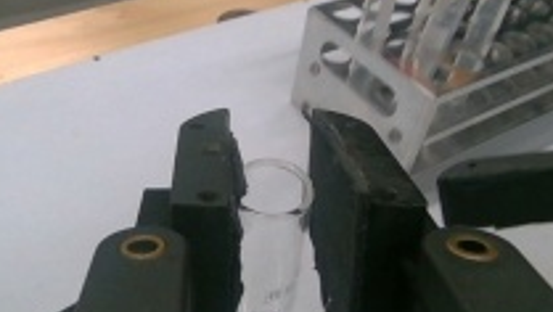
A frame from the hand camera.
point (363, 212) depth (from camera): 8.2 centimetres
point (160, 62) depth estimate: 41.3 centimetres
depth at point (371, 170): 9.0 centimetres
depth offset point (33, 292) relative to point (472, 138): -9.8 centimetres
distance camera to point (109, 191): 31.6 centimetres
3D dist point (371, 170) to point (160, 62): 34.6 centimetres
